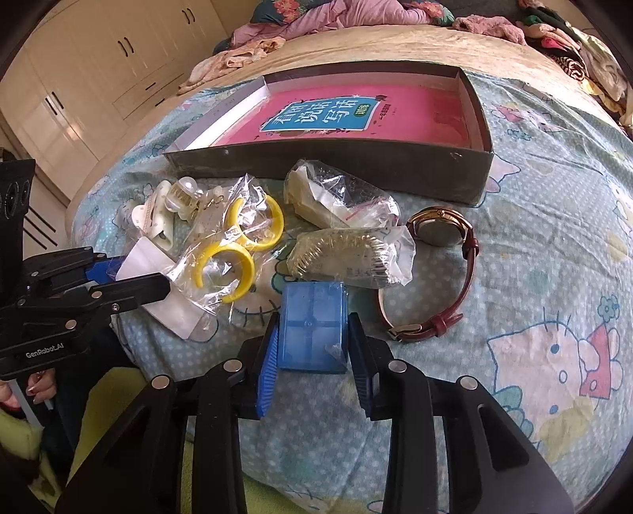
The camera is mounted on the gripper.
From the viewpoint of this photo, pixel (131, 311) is 16cm away.
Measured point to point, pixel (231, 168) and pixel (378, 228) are 15cm apart.
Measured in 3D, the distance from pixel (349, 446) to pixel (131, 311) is 20cm.
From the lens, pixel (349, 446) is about 9cm away.
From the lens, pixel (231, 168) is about 19cm away.
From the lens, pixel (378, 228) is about 11cm away.
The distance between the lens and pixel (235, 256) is 13cm.
